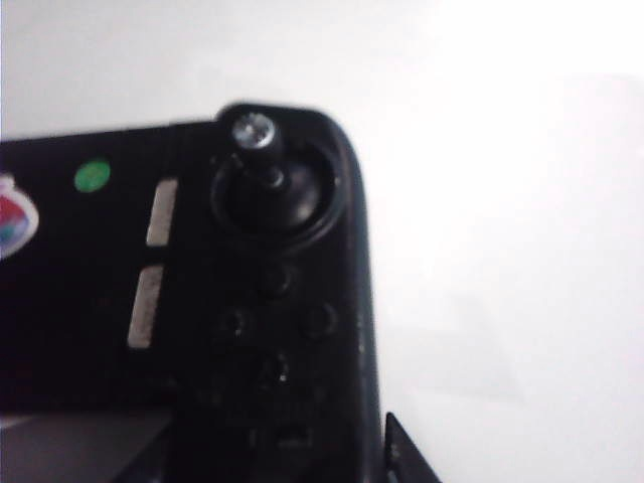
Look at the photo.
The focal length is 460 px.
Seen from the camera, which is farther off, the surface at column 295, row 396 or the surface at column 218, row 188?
That would be the surface at column 218, row 188.
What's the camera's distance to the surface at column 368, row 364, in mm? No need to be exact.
It's about 82 millimetres away.
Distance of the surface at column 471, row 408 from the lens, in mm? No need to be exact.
Its depth is about 112 millimetres.
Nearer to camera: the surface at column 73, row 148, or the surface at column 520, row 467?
The nearer one is the surface at column 520, row 467.
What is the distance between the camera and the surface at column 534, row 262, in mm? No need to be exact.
126 millimetres from the camera.
